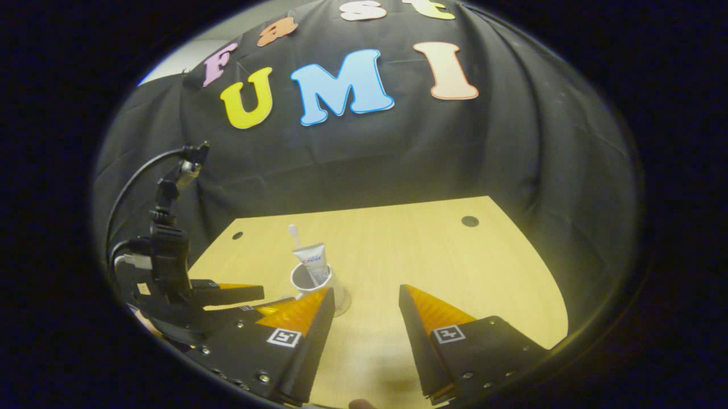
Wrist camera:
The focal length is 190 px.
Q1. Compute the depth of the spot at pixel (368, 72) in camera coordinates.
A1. approx. 47.0cm

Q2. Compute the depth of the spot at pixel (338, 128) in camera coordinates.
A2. approx. 61.2cm

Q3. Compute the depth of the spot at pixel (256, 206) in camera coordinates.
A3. approx. 84.9cm

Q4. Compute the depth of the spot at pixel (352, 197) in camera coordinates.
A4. approx. 75.6cm

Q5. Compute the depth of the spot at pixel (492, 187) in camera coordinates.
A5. approx. 61.2cm

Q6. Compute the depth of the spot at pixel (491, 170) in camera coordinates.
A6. approx. 57.6cm

